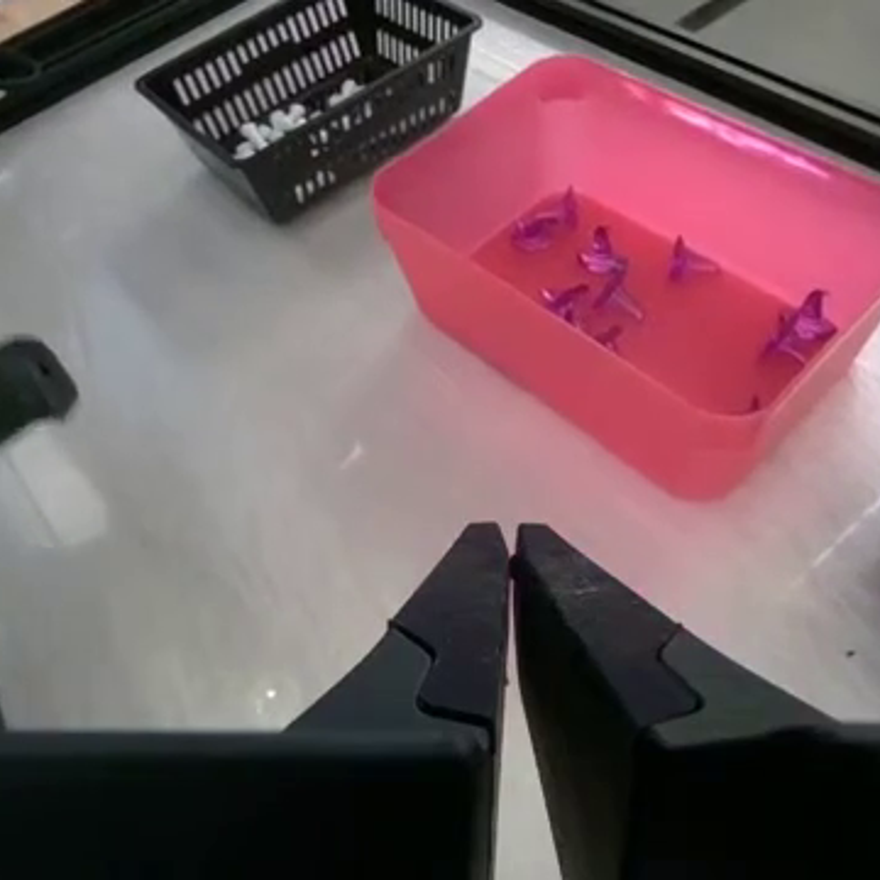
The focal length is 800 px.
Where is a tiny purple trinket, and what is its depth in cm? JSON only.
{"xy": [688, 260], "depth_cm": 35.2}
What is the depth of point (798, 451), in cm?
30.2
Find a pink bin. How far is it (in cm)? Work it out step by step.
Location: (617, 133)
Endpoints: (529, 389), (721, 118)
Size in pixels = sqrt((721 - 529)^2 + (389 - 118)^2) = 332 px
True size: about 13.5 cm
Distance from the camera = focal length * true size / size in pixels = 800 * 13.5 / 332 = 32.5 cm
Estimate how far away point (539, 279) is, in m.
0.367
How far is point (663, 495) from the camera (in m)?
0.299
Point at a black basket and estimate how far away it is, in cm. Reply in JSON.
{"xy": [389, 45], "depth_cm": 47.0}
